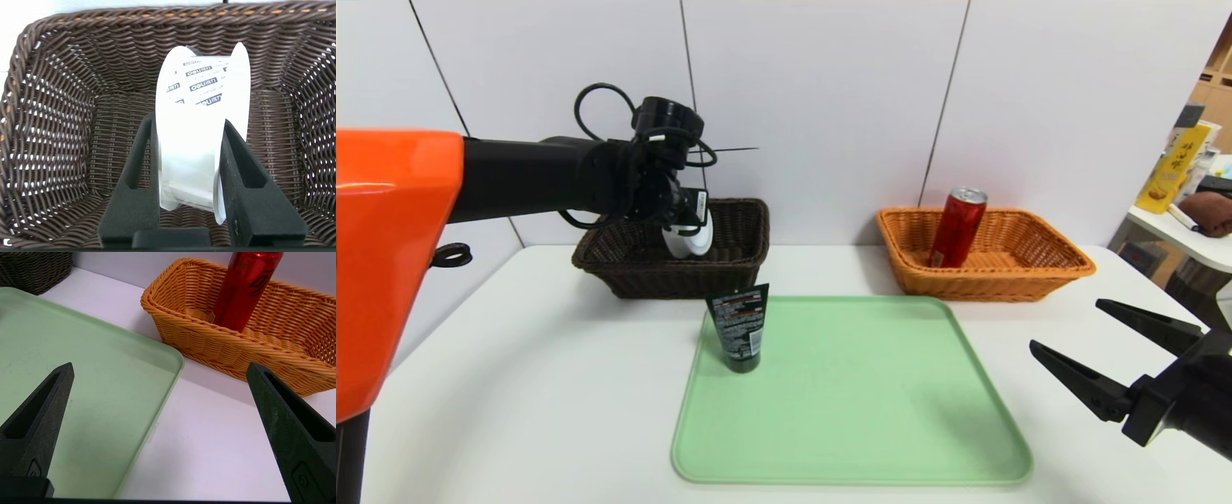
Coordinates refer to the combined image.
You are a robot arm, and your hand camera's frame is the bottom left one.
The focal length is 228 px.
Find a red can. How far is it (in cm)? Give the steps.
Pixel: (244, 286)
Endpoints: (224, 279), (262, 293)
Apparent size = √((262 - 224)² + (293 - 279)²) = 40 px
Actual size ≈ 5.4 cm
Distance = focal length × actual size / apparent size = 228 × 5.4 / 40 = 30.8 cm
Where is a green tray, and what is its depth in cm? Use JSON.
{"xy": [19, 367], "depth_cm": 31.5}
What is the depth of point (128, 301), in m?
0.455
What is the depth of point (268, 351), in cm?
25.2
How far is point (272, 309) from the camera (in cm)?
37.9
